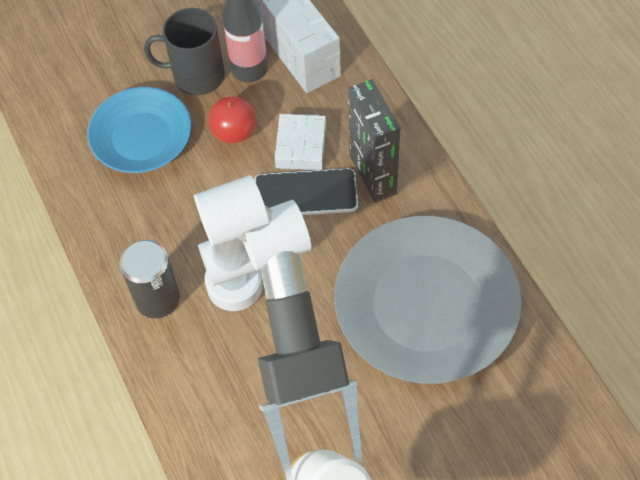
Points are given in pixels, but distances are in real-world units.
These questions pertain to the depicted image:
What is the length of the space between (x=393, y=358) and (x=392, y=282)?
0.123m

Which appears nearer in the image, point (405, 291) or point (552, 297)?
point (405, 291)

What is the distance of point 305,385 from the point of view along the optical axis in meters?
1.266

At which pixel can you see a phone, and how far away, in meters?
(311, 190), 1.692 meters

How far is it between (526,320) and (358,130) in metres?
0.362

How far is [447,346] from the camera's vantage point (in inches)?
61.61

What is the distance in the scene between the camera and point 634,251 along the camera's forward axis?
2.430 m

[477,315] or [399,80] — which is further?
[399,80]

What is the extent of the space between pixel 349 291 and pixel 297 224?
36.0cm

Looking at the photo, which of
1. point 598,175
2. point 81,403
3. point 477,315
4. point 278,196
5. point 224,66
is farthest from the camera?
point 598,175

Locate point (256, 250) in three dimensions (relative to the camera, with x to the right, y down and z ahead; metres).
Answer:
(-0.071, 0.012, 1.250)

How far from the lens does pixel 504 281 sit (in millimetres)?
1596

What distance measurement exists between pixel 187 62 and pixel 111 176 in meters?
0.211

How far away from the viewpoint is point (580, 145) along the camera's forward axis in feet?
8.426

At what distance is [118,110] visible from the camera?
69.79 inches

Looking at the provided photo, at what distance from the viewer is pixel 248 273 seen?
5.072 feet

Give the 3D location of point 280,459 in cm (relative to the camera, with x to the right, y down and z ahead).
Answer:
(-4.5, 25.1, 127.7)

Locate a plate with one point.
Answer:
(427, 299)

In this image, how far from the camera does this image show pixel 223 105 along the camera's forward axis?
170.3 cm
